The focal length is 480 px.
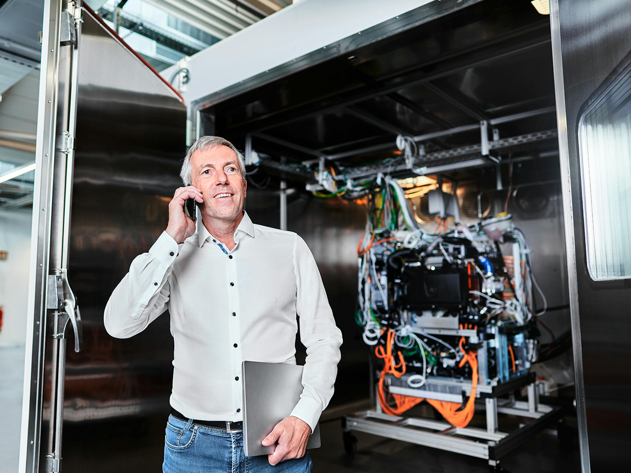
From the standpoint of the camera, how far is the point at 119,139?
2031mm

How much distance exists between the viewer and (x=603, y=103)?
1.24 m

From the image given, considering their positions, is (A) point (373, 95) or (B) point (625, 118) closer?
(B) point (625, 118)

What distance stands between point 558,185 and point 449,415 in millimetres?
3067

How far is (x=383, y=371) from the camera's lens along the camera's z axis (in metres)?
4.14

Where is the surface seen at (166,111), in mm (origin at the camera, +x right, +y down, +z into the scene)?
(-765, -642, 2441)

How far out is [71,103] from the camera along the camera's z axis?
1709 millimetres

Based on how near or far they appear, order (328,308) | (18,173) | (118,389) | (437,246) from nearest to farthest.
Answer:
(328,308) < (118,389) < (18,173) < (437,246)

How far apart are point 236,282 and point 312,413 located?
1.32 ft

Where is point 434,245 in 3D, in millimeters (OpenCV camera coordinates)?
(1017, 78, 4070)

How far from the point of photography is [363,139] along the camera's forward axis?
4387 millimetres

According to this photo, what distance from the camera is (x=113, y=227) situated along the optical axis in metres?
1.95

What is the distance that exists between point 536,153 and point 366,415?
2926 mm

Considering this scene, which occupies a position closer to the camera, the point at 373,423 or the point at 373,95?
the point at 373,95

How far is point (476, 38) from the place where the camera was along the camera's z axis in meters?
2.10

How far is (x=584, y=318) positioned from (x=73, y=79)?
1899 mm

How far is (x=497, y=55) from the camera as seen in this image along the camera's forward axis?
2.33m

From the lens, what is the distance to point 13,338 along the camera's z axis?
2.47 m

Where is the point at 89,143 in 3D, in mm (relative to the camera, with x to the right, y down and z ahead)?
(-864, -357, 1821)

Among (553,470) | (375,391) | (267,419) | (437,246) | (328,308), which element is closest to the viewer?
(267,419)

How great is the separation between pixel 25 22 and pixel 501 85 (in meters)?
2.86

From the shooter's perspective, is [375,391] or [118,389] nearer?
[118,389]

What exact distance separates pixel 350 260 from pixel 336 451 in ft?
7.09
